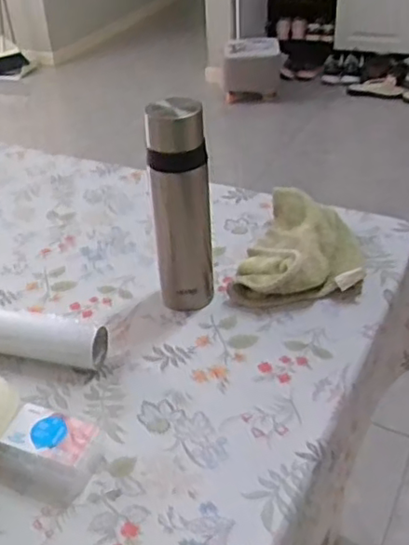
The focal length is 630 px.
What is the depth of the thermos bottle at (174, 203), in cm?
68.9
